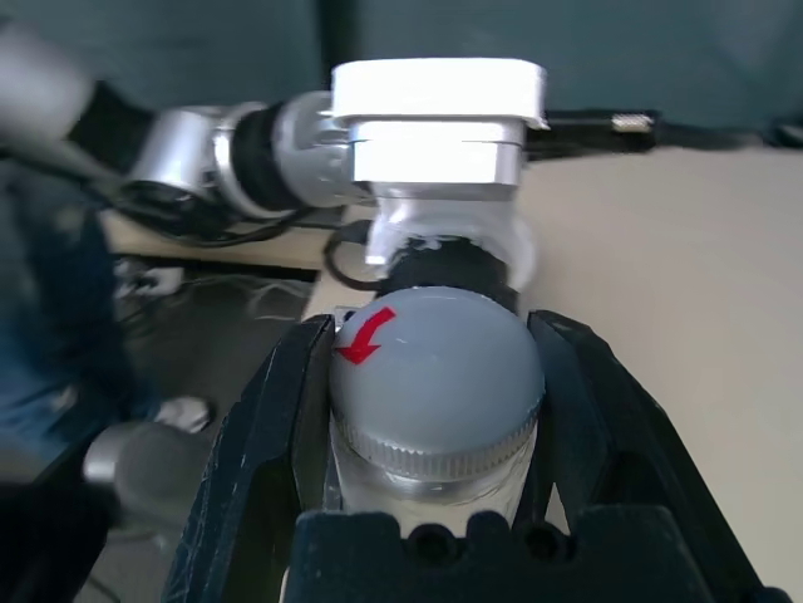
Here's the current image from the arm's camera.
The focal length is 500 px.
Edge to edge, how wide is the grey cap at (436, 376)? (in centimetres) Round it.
5cm

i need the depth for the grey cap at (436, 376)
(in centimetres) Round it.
11cm

